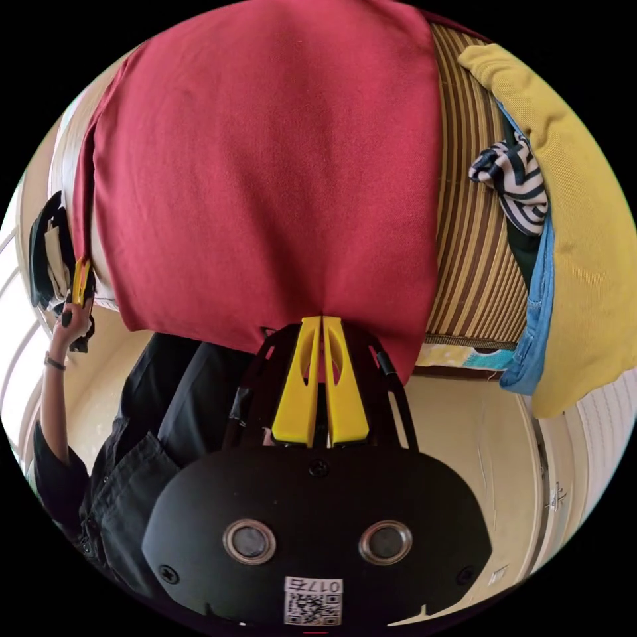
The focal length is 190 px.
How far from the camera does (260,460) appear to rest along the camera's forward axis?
46 millimetres

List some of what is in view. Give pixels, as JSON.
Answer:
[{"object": "striped sock", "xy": [514, 176]}, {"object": "mustard garment", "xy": [577, 219]}]

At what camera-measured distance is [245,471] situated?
4.2 centimetres
